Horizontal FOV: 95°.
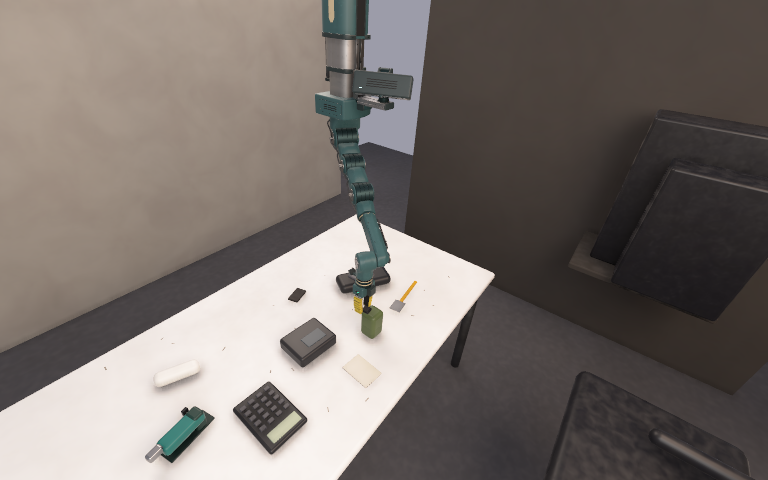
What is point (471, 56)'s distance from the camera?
7.671ft

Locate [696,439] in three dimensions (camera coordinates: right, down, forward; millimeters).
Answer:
(1144, 730, 1282)

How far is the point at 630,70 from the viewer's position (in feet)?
6.19

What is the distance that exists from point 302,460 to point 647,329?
7.965 feet

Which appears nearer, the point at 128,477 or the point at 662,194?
the point at 128,477

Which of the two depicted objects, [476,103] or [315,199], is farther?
[315,199]

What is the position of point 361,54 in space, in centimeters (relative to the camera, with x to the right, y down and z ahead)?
(-8.7, -71.6, 135.3)

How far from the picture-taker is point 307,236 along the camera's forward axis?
135.89 inches

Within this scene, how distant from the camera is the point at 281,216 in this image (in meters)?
3.63

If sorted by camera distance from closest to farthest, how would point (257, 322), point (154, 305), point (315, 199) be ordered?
point (257, 322), point (154, 305), point (315, 199)

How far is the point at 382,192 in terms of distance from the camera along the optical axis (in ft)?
14.39

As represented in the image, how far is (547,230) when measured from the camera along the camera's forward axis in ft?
8.26

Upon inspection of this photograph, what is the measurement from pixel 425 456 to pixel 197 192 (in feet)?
8.11

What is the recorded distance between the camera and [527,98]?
2.24m

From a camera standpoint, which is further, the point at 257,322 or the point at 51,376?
the point at 51,376

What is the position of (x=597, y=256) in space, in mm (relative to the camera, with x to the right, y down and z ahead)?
(1259, 97, 2066)

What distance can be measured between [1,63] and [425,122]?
7.980ft

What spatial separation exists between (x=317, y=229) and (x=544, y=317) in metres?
2.22

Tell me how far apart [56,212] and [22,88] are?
2.290ft

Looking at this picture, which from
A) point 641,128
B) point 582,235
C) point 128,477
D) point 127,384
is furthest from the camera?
point 582,235

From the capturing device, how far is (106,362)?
51.99 inches

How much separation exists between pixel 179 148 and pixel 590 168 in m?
2.82

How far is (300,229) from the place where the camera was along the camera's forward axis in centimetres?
354.9
